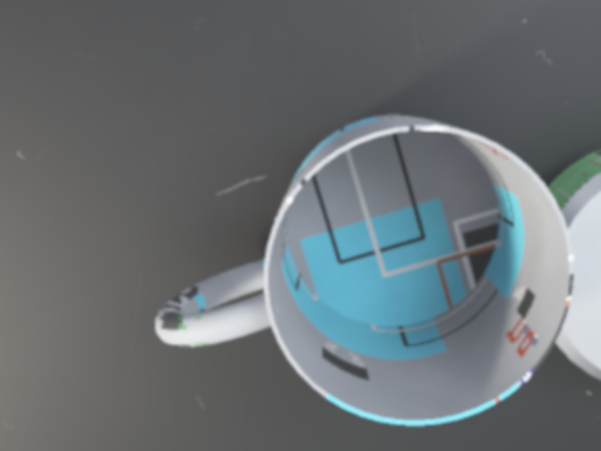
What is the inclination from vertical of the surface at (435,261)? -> Approximately 90°
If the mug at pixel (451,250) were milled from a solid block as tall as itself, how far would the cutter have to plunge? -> Approximately 78 mm
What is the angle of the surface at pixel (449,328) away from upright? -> Approximately 3°
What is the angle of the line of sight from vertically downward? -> Approximately 12°
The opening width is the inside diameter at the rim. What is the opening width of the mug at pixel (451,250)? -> Approximately 85 mm
